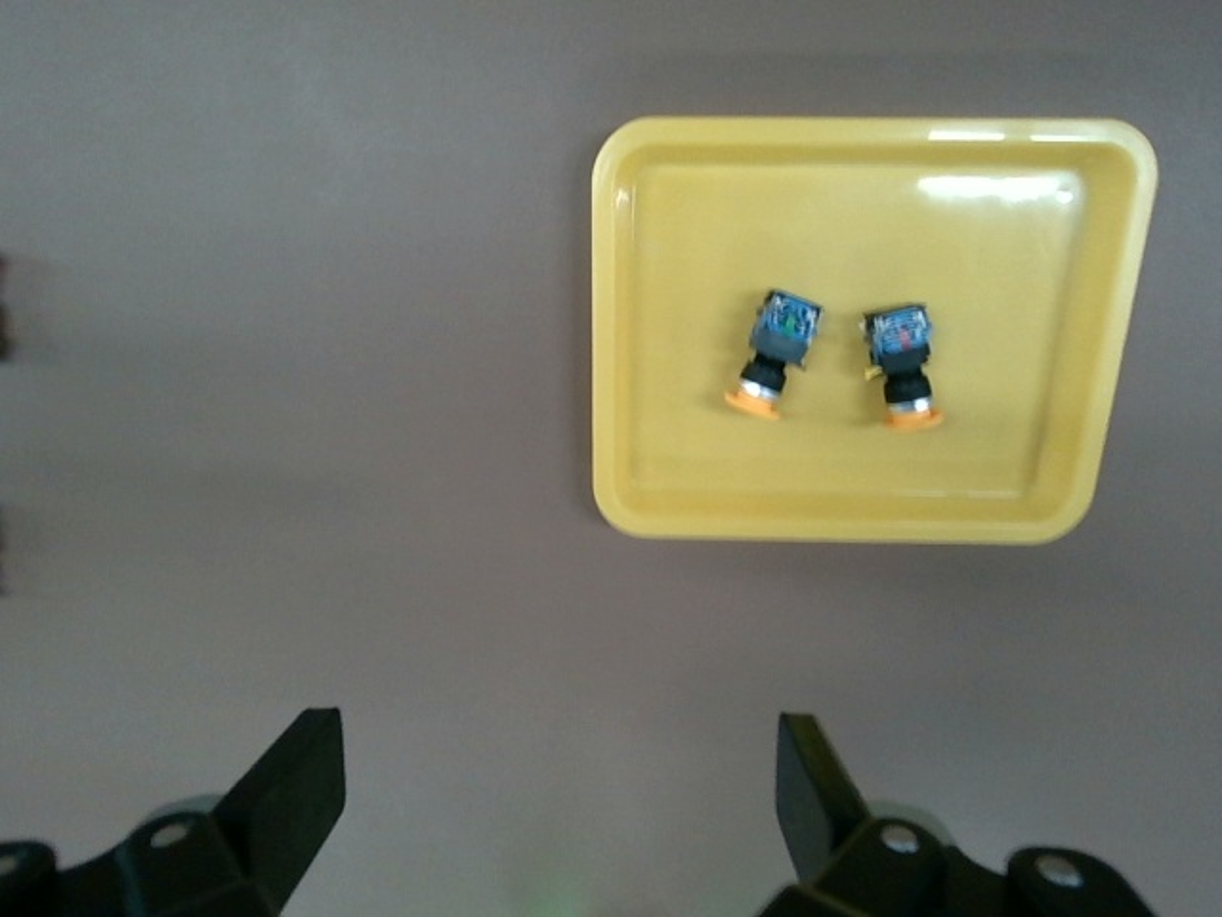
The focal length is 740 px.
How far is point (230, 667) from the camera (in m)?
0.579
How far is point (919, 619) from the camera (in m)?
0.543
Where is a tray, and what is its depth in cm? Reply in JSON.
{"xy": [650, 461], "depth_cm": 51.9}
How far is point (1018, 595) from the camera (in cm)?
53.4
